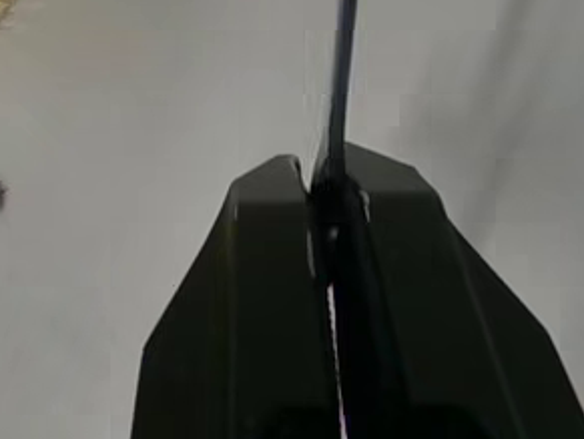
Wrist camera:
### Distance of pixel [283, 237] from the lens?
Options: 22 mm | 40 mm | 75 mm | 12 mm
75 mm

### Could you work out the distance between pixel [283, 237] and pixel [23, 371]?
Options: 180 mm | 123 mm | 263 mm | 84 mm
123 mm

### How far is pixel [500, 339] from pixel [552, 103]?
Options: 17 mm | 33 mm | 64 mm
64 mm

### Work out how far pixel [500, 339] is from the camera's viewpoint.
Options: 69 mm | 32 mm
69 mm

### Determine whether pixel [544, 141] or pixel [23, 371] is closer to the camera.
Options: pixel [23, 371] | pixel [544, 141]
pixel [544, 141]

### Pixel [552, 103]: more than 50 mm from the lens or not?
Options: Yes | No
Yes

### Tell me the distance from the camera to pixel [29, 195].
Options: 358 mm | 170 mm | 1579 mm | 751 mm
170 mm

